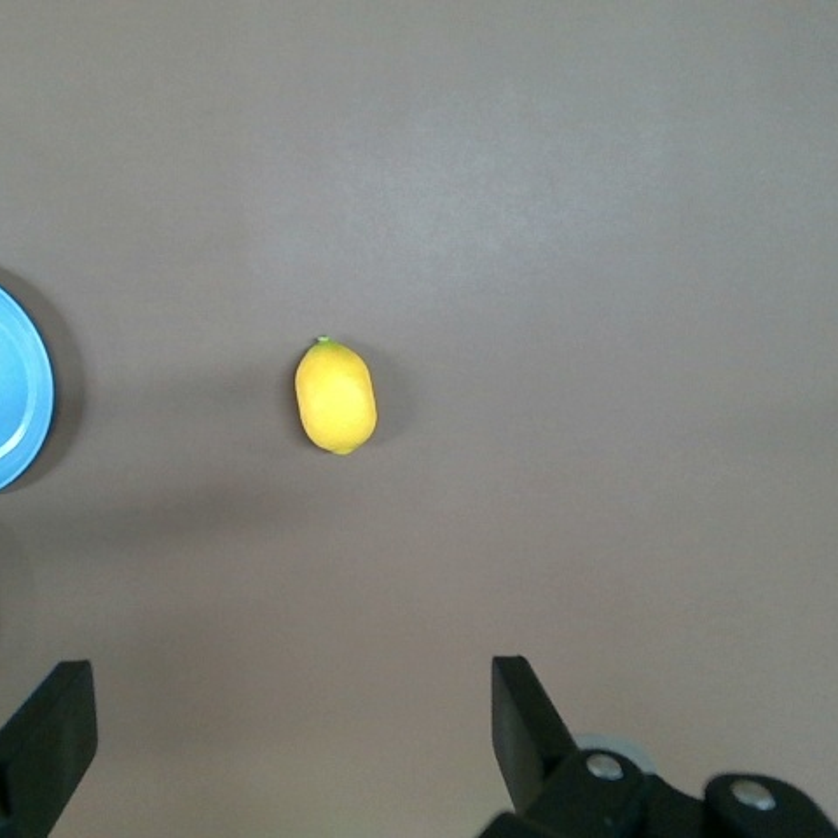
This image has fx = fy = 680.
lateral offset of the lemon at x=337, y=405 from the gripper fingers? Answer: That's 1.3 cm right.
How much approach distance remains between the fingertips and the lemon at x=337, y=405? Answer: About 34.4 cm, forward only.
